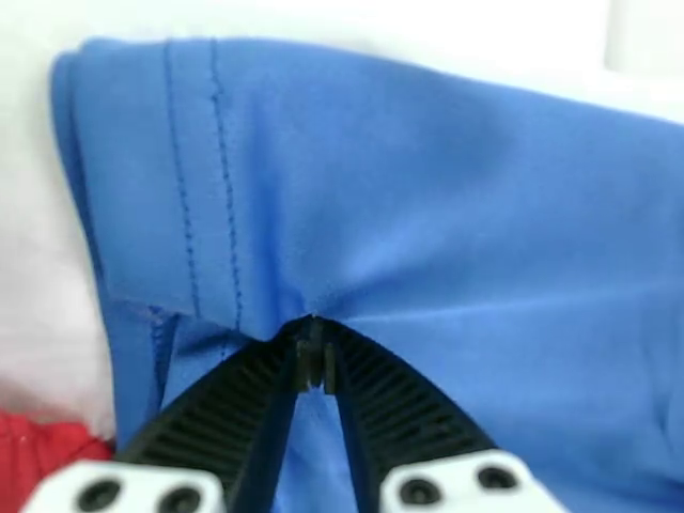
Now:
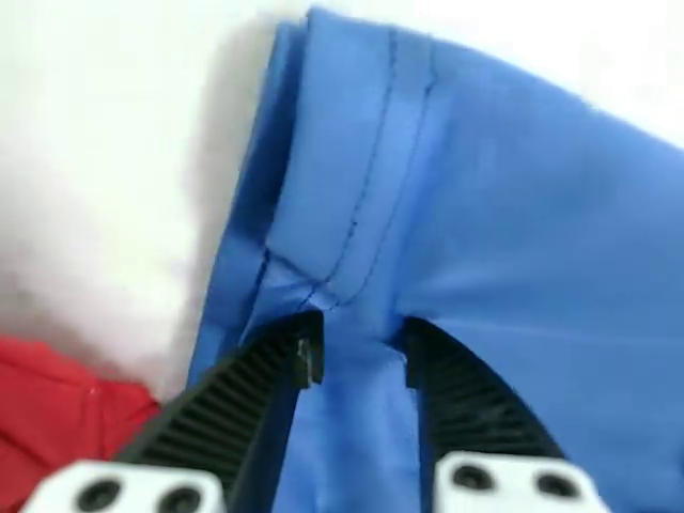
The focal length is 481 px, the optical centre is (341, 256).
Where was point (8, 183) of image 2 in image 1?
out of view
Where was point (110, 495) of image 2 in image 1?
on the gripper
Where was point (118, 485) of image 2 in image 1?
on the gripper
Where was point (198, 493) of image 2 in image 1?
on the gripper
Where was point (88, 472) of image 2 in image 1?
on the gripper
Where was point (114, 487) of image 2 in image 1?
on the gripper
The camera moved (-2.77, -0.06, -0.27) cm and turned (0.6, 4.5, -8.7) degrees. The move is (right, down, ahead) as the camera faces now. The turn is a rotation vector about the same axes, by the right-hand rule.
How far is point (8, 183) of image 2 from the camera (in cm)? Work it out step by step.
In image 1: out of view, so can't triangulate
Estimated depth ≈ 10.7 cm
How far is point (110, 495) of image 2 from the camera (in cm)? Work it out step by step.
In image 1: it moves with the camera, so can't triangulate
Estimated depth ≈ 7.2 cm
